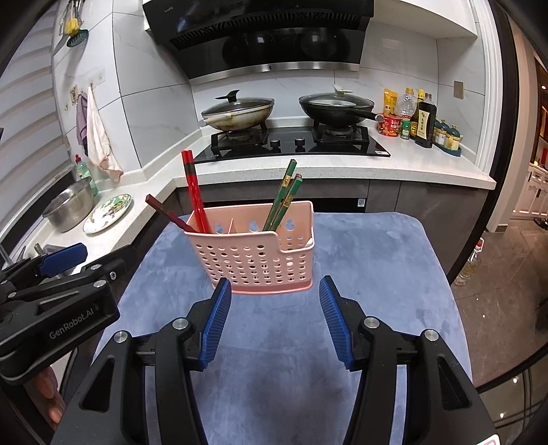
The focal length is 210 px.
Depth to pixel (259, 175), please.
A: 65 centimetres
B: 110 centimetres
A
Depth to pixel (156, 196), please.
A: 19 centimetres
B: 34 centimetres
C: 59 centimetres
C
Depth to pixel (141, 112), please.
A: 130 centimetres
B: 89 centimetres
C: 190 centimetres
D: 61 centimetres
D
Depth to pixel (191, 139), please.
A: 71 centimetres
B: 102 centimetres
B
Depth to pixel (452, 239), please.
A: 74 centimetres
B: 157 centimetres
A
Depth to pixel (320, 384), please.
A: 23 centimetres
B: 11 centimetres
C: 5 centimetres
A
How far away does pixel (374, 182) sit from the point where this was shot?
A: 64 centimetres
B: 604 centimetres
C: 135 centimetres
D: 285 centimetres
A
